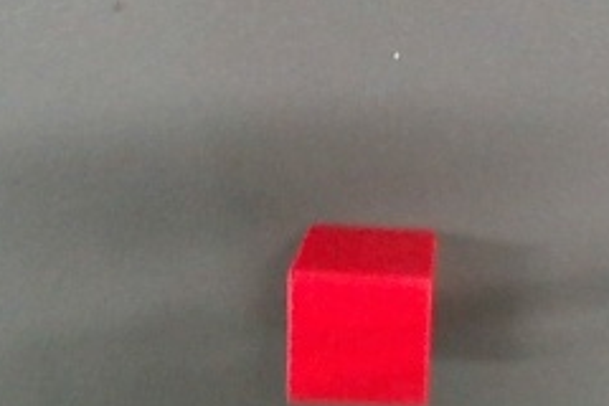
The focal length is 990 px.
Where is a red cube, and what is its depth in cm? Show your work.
Pixel: (359, 315)
Endpoints: (287, 313), (434, 320)
Size in pixels = sqrt((434 - 287)^2 + (320 - 313)^2) = 147 px
Real size: about 3.6 cm
Distance from the camera = focal length * real size / size in pixels = 990 * 3.6 / 147 = 24.2 cm
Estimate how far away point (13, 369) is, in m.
0.28
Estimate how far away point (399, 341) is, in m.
0.24
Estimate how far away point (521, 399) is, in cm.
28.0
